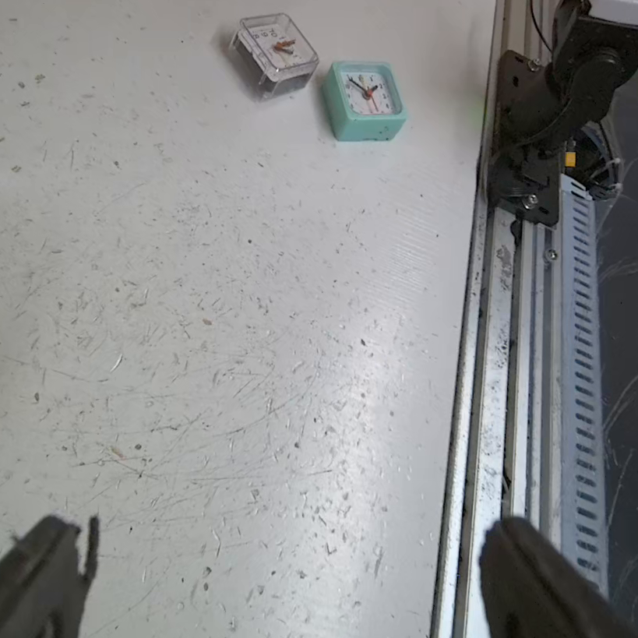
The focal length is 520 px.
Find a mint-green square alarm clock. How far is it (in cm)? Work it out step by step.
Location: (362, 98)
Endpoints: (324, 100), (402, 100)
Span in the image = 402 - 324 = 78 px
Actual span: about 6.9 cm
Depth = focal length * actual span / span in the image = 520 * 6.9 / 78 = 46.0 cm
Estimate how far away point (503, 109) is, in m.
0.519
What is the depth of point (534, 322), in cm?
43.1
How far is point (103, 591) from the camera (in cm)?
27.7
